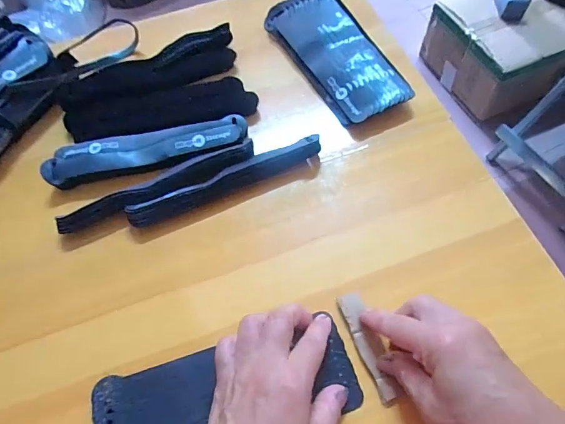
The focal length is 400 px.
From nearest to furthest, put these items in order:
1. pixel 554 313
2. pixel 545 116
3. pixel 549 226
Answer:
1. pixel 554 313
2. pixel 549 226
3. pixel 545 116

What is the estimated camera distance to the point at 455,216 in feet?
1.291

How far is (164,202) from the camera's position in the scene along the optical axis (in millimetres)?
387

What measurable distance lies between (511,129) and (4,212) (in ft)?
3.269

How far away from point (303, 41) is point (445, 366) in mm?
371

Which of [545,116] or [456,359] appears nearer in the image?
[456,359]

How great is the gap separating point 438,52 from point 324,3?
2.361 ft

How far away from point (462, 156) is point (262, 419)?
1.036 feet

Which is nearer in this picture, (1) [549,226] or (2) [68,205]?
(2) [68,205]

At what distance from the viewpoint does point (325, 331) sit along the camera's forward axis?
1.034 feet

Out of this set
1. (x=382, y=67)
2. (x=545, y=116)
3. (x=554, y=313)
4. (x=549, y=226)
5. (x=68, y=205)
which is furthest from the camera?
(x=545, y=116)

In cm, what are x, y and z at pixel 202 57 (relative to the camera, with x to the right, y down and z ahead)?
(-9.4, -18.3, 47.0)

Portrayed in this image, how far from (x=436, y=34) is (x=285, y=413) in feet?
3.587

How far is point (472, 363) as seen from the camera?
24.5 cm

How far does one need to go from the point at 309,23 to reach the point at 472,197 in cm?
27.9

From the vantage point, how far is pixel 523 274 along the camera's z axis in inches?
14.39

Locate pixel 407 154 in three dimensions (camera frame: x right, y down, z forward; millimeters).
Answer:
(132, -61, 421)

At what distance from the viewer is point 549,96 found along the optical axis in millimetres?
879

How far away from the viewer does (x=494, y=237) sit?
378mm

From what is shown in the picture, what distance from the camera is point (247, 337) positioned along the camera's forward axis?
0.298m

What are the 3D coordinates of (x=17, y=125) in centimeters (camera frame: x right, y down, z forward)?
(-28.4, -9.3, 42.6)

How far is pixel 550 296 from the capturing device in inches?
13.96

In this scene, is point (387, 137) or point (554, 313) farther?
point (387, 137)
